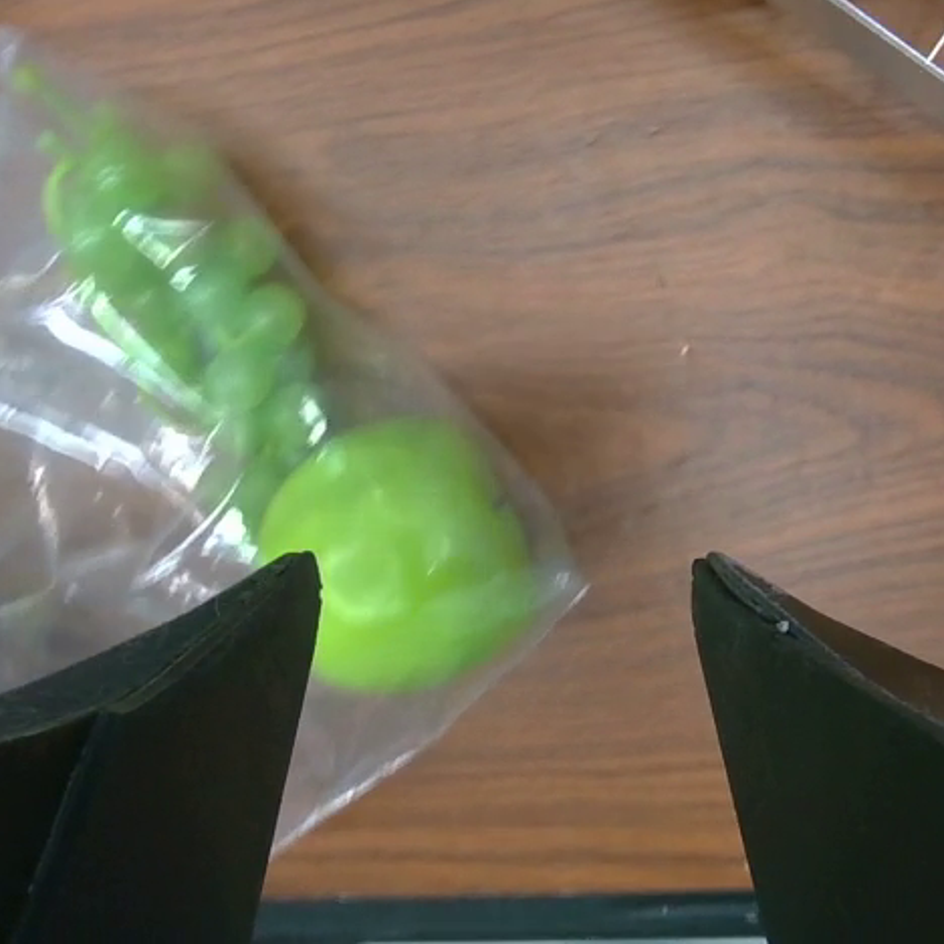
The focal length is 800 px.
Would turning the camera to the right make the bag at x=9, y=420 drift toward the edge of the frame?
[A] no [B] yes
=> B
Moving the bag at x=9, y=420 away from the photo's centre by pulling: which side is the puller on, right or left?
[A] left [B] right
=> A
